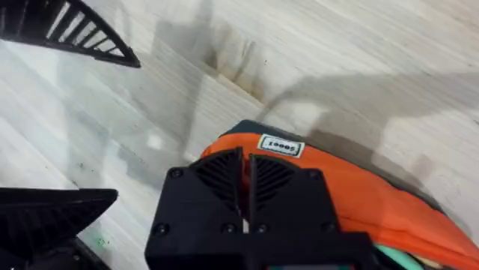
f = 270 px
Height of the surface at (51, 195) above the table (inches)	5
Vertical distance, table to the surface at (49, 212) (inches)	6
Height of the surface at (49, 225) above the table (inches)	6
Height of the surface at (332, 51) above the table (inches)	0
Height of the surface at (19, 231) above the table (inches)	6
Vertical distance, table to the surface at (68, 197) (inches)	5
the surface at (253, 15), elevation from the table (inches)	0
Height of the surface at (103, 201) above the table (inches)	5
